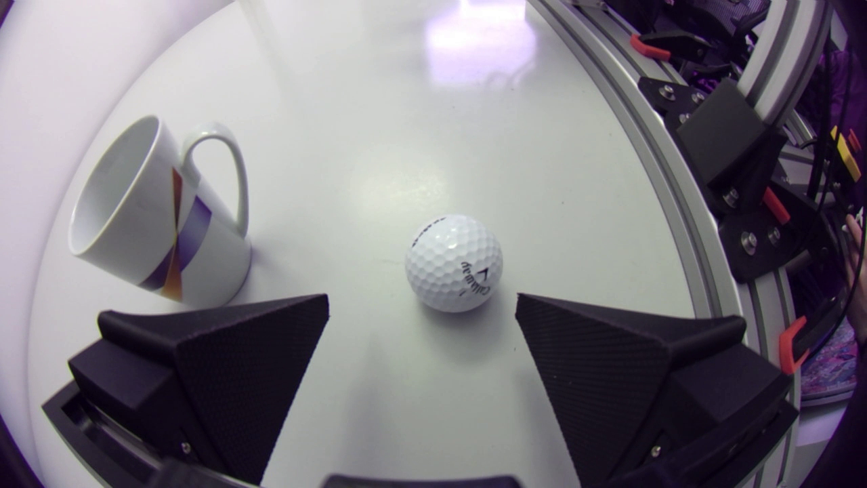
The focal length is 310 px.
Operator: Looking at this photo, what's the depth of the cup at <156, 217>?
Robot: 9.3 cm.
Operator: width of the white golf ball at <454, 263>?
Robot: 4.0 cm.
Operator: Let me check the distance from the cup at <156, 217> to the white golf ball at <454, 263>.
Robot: 12.6 cm.
